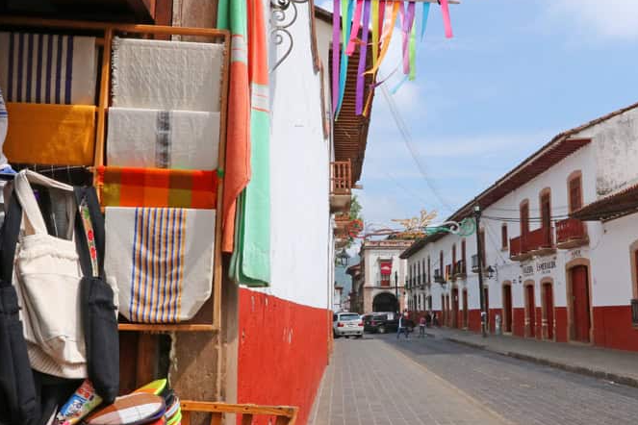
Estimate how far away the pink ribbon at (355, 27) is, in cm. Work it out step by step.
Edge pixels: (359, 0), (350, 57)
Actual size ≈ 39.0 cm
Apparent size = √((359 - 350)² + (57 - 0)²) = 58 px
Focal length ≈ 630 px
Distance = focal length · actual size / apparent size = 630 · 39.0 / 58 = 423.6 cm
